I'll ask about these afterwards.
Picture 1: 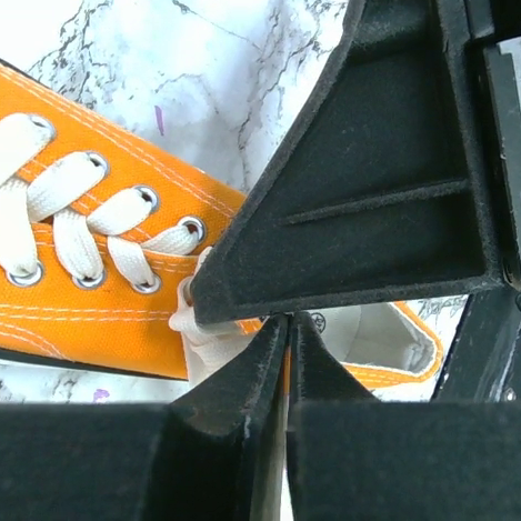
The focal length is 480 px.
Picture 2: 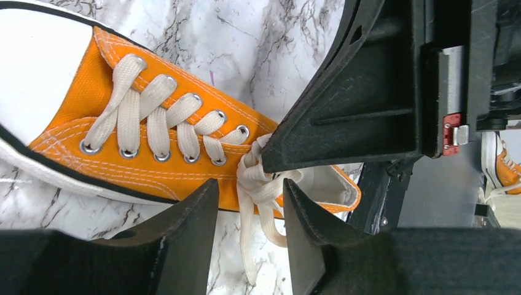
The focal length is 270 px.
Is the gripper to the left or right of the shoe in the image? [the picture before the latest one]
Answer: right
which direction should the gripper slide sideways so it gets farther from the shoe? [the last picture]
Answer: right
